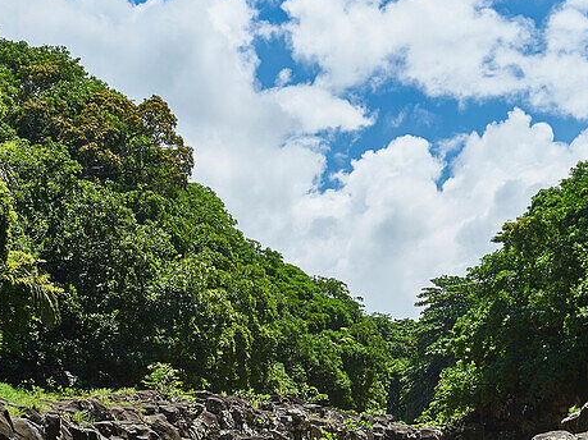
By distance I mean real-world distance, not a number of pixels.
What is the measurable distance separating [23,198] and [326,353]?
120ft

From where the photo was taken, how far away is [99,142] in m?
49.3

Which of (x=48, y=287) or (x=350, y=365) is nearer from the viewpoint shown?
(x=48, y=287)

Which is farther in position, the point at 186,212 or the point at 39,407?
the point at 186,212

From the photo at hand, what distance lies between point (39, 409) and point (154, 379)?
13.8 metres

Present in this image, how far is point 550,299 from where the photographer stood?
1300 inches

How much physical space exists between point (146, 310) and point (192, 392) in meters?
5.26

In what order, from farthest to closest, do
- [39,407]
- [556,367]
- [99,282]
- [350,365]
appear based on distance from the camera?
[350,365]
[99,282]
[556,367]
[39,407]

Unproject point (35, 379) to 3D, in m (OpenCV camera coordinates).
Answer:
(-11.60, 7.23, 36.69)

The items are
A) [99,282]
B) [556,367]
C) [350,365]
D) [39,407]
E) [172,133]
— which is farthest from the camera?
[350,365]

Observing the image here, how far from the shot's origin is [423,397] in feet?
232

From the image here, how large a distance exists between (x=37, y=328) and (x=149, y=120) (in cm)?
2323

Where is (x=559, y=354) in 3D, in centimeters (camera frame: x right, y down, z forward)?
(1084, 552, 3224)

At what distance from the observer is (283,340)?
62.9 m

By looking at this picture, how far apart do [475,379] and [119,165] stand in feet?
81.4

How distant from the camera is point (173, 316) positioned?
41.0 metres

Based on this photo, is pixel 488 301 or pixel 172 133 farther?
pixel 172 133

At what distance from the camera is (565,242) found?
111 ft

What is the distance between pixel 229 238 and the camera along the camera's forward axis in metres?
68.5

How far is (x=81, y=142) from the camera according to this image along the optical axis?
48745 mm

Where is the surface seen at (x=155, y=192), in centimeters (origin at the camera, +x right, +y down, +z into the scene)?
(-873, -163, 5261)

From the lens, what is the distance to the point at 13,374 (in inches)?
1433

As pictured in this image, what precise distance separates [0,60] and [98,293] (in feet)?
81.1
